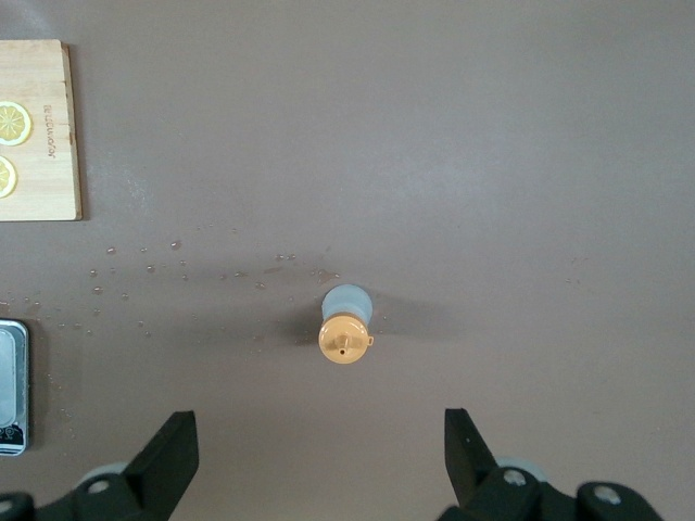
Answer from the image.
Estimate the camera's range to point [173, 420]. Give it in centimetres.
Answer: Depth: 15.0 cm.
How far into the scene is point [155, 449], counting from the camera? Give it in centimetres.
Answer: Maybe 12.2 cm.
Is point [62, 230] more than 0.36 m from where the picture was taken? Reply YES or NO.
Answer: YES
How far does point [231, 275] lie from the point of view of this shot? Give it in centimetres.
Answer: Maybe 60.4 cm.
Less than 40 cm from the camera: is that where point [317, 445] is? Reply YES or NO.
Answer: NO
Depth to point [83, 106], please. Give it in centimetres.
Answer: It's 58.1 cm away.
